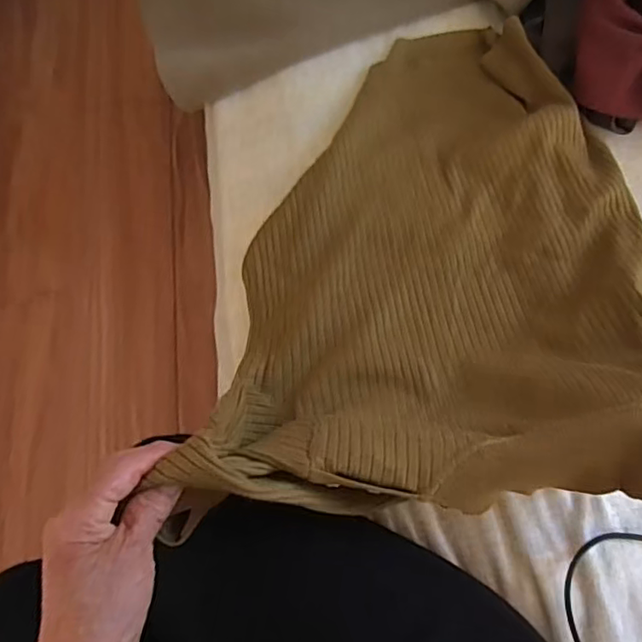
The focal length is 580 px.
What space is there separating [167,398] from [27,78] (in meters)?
0.778

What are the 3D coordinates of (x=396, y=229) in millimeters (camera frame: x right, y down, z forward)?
(79, -93, 573)

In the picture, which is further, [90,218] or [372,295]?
[90,218]

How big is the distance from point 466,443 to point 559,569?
0.159 m

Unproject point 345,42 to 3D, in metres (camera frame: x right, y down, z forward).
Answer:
(0.031, -0.331, 0.664)

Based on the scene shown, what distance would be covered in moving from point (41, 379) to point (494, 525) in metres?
0.920

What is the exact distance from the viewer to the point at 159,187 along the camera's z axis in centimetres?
123.5

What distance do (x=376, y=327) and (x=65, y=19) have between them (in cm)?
120.7

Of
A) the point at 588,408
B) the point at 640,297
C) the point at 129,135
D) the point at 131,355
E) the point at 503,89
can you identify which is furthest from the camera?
the point at 129,135

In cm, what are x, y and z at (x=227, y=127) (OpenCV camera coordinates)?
(-10.2, -22.2, 66.4)

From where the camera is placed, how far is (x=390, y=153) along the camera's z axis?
0.595 meters

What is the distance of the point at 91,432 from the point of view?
1112mm

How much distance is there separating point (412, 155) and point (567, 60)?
19.3cm

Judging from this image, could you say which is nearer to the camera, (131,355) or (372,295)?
(372,295)

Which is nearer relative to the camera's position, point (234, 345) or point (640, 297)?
point (640, 297)

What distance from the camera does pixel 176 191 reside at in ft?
4.018

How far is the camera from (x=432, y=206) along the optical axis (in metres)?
0.579

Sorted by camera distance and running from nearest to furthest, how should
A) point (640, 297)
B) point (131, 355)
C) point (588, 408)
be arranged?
point (588, 408), point (640, 297), point (131, 355)

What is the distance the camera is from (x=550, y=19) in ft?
1.938

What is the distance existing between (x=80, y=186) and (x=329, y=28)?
77.6 cm

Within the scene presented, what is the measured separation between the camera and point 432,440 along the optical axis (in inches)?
17.51

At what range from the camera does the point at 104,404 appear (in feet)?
3.689

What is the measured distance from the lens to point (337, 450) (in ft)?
1.430
